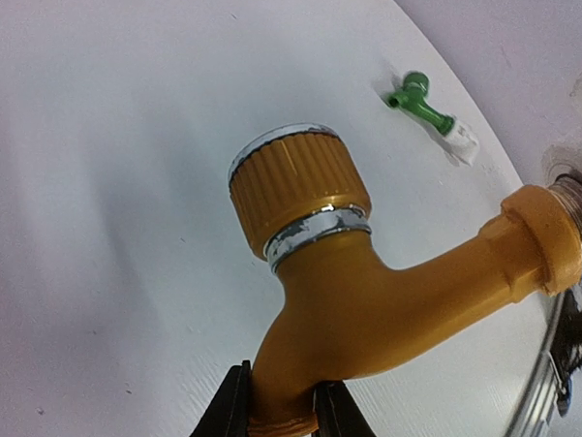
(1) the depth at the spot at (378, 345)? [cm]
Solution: I'd estimate 7.1cm.
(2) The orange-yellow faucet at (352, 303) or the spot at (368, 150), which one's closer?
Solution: It looks like the orange-yellow faucet at (352, 303) is nearer.
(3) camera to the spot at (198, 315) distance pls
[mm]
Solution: 198mm from the camera.
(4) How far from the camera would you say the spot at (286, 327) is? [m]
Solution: Looks like 0.081m.
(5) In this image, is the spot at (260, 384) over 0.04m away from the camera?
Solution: yes
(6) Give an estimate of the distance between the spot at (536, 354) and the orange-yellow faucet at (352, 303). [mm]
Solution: Best guess: 519mm.
